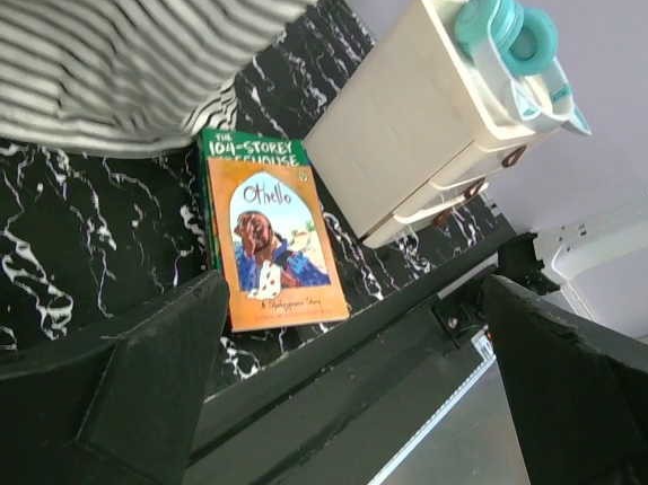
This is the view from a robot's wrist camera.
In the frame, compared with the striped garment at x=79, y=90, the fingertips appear lower.
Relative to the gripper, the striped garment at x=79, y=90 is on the left.
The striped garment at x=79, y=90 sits 39.3 centimetres from the camera.
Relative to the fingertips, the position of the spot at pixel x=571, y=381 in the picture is lower.
